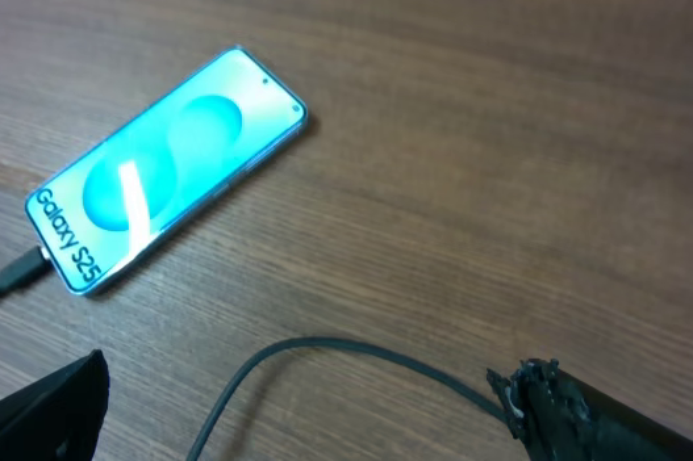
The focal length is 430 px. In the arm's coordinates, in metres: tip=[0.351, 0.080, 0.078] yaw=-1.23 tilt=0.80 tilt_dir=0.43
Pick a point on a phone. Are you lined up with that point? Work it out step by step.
Phone: at (132, 189)
Going straight down, the gripper lands at: (332, 384)
Offset right in the picture ≈ -0.100 m
Offset up in the picture ≈ 0.090 m
Picture right, in the arm's axes = (cos(yaw), sin(yaw)) = (cos(-1.23), sin(-1.23)) = (0.334, -0.942)
Picture up, in the arm's axes = (-sin(yaw), cos(yaw)) = (0.942, 0.334)
Move = offset right · picture right + offset up · picture up = -0.100 · (0.334, -0.942) + 0.090 · (0.942, 0.334) = (0.051, 0.124) m
Goal = tip + move = (0.351, 0.080) + (0.051, 0.124) = (0.402, 0.204) m
Distance to move = √(0.051² + 0.124²) = 0.134 m
Lined up (within 0.02 m)? 0.134 ≥ 0.02, so no
